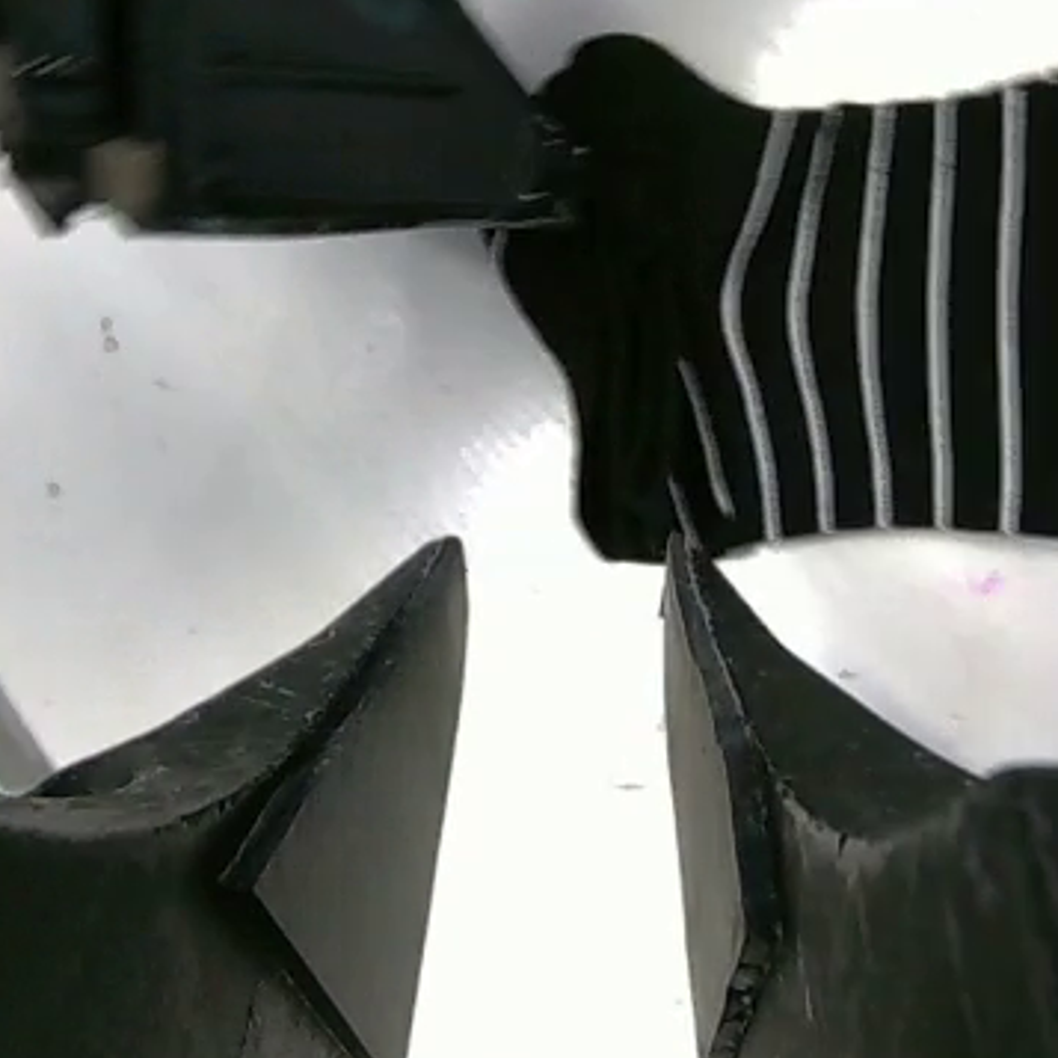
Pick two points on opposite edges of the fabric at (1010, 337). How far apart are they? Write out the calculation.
Actual span ≈ 7.6 cm
Edges: (1010, 87), (1010, 531)
Span in the image = 531 - 87 = 444 px
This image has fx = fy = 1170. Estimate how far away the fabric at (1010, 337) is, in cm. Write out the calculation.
Distance = focal length * actual span / span in the image = 1170 * 7.6 / 444 = 20.0 cm
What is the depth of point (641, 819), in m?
0.22
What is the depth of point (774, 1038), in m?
0.07
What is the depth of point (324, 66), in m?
0.18
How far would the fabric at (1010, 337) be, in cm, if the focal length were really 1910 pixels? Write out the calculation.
Distance = focal length * actual span / span in the image = 1910 * 7.6 / 444 = 32.7 cm
